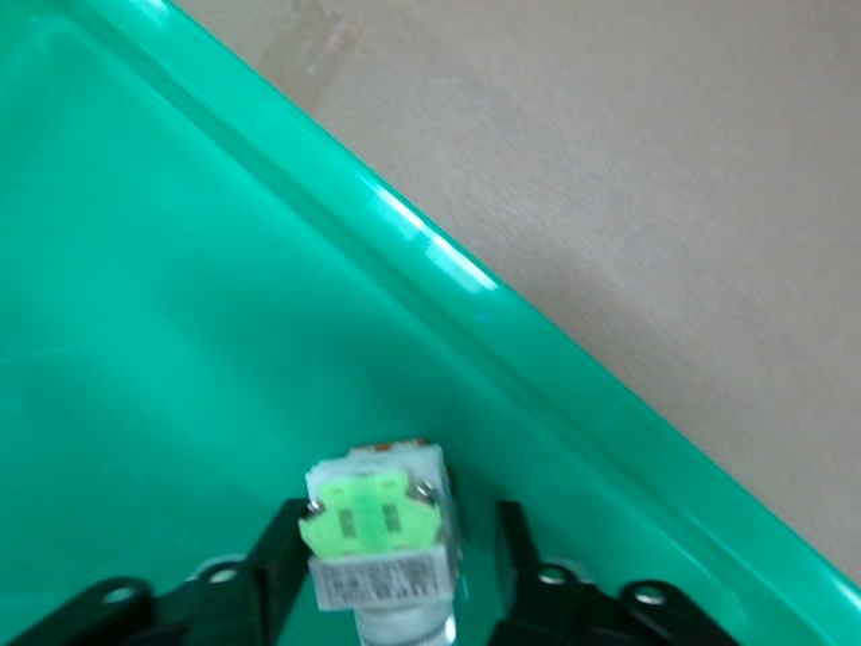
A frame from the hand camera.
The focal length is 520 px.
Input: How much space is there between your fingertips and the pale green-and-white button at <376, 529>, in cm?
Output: Roughly 3.9 centimeters.
